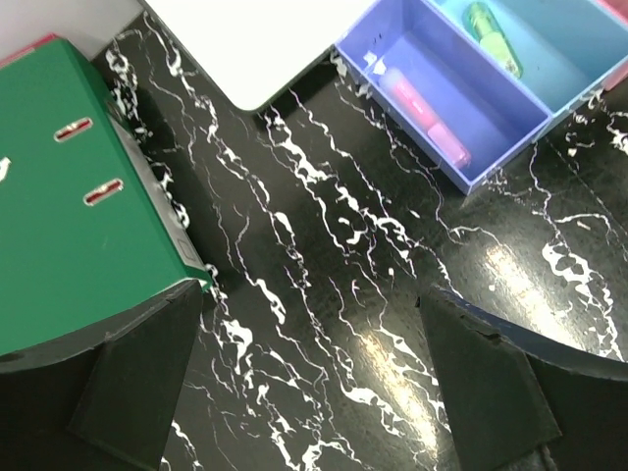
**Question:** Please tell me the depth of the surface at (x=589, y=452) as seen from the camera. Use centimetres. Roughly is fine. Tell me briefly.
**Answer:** 6 cm, roughly.

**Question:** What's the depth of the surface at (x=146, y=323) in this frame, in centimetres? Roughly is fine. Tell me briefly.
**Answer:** Roughly 10 cm from the viewpoint.

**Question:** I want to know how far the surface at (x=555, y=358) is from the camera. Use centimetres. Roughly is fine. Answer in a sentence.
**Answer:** It's 7 cm away.

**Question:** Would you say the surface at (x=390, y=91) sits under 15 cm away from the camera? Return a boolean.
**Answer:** False

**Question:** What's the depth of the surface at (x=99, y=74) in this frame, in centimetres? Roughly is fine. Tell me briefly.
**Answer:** Roughly 49 cm.

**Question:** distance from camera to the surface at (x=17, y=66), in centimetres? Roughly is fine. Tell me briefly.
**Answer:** Roughly 41 cm.

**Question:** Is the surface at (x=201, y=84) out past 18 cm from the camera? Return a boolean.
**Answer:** True

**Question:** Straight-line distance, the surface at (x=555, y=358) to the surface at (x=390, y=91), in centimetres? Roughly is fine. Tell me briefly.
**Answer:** Close to 34 cm.

